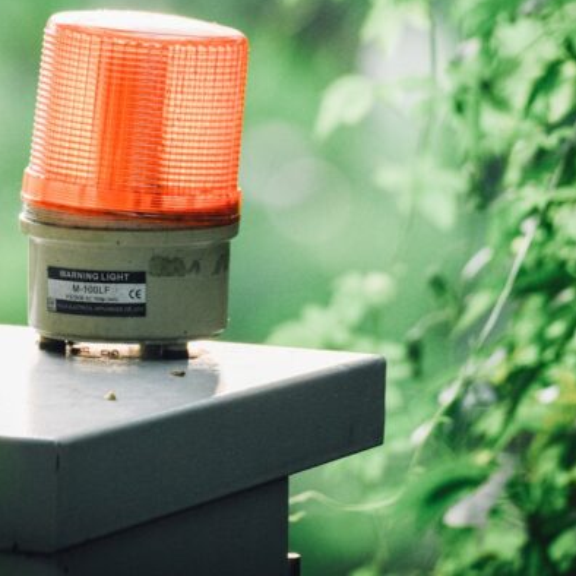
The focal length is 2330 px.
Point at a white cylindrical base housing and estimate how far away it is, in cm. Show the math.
Location: (127, 282)
Opposite edges: (27, 278), (228, 284)
Apparent size = √((228 - 27)² + (284 - 278)²) = 201 px
Physical size ≈ 9.2 cm
Depth = focal length · physical size / apparent size = 2330 · 9.2 / 201 = 106.6 cm
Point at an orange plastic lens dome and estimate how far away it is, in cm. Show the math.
Location: (139, 116)
Opposite edges: (34, 141), (244, 92)
Apparent size = √((244 - 34)² + (141 - 92)²) = 216 px
Physical size ≈ 10.0 cm
Depth = focal length · physical size / apparent size = 2330 · 10.0 / 216 = 107.9 cm
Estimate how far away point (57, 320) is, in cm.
106.8
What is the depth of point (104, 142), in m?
1.081
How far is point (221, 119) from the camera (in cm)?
110.7
